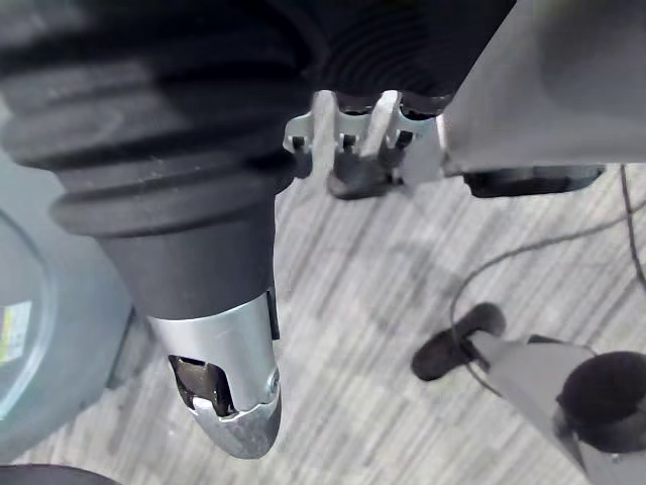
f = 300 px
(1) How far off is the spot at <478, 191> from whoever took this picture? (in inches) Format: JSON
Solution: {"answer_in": 10.1}
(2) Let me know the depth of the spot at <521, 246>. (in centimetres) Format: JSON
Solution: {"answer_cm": 54.1}
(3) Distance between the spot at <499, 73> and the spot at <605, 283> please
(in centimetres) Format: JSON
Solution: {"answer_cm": 59.0}
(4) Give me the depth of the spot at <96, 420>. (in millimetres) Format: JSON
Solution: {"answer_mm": 723}
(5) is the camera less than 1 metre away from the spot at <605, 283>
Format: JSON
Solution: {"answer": true}
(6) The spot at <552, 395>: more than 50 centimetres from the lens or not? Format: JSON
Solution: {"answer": false}
